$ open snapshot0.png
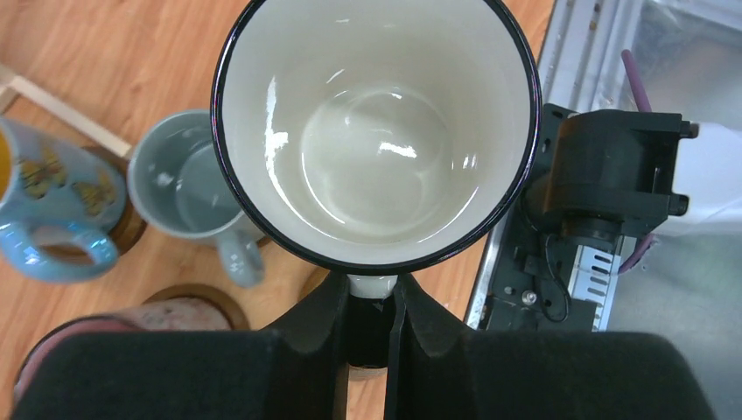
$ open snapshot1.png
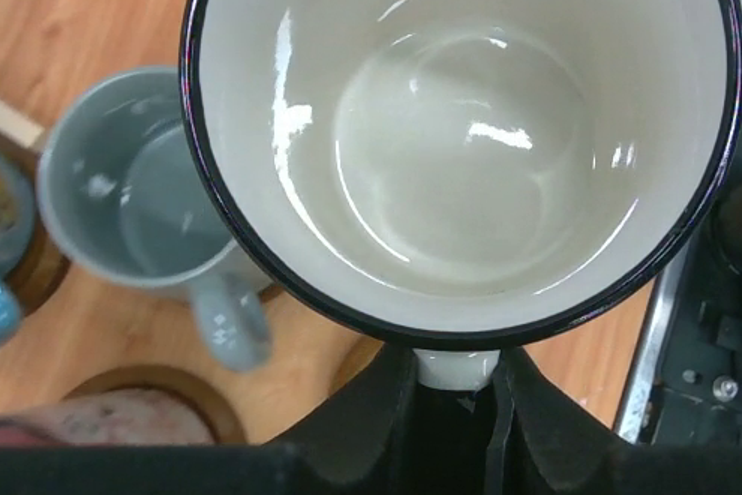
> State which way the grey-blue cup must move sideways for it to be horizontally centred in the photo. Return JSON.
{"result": "right"}
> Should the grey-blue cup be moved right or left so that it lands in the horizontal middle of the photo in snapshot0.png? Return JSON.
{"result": "right"}
